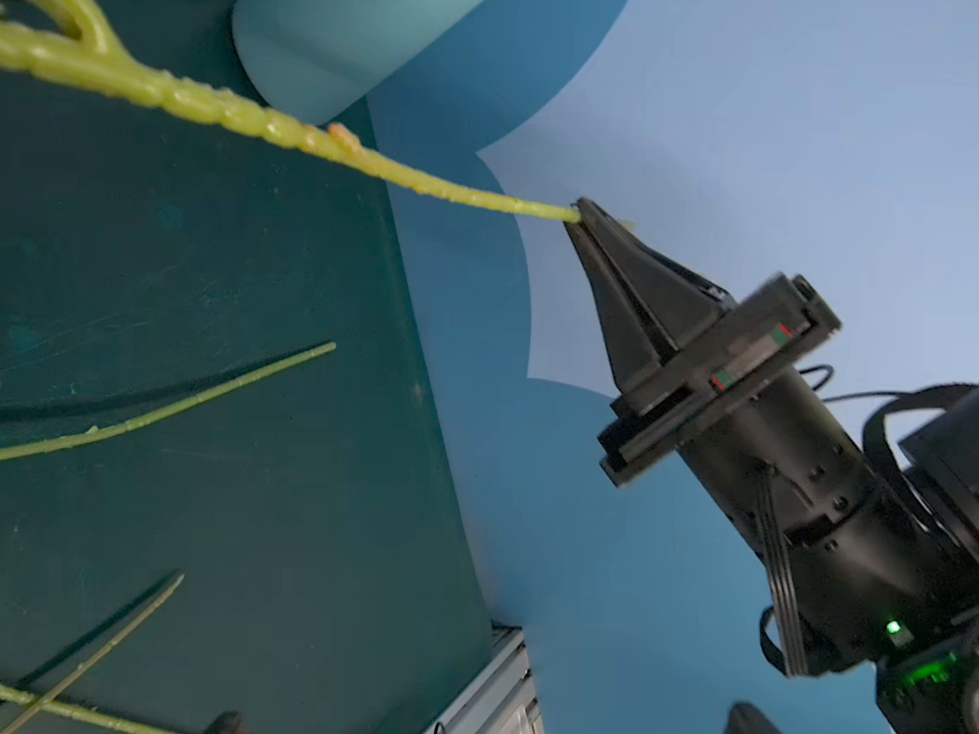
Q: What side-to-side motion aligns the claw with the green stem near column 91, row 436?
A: Left by 8.0 inches
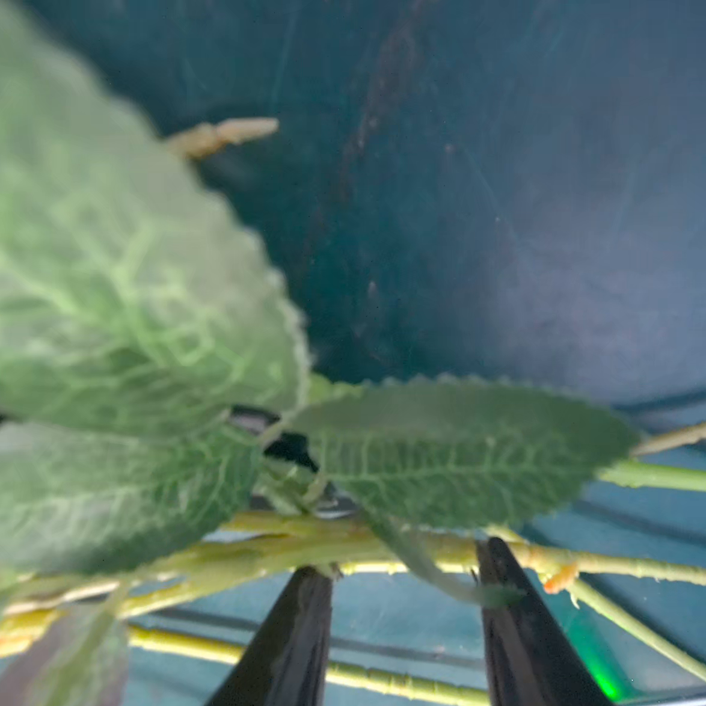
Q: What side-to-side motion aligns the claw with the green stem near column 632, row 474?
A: Right by 2.6 inches
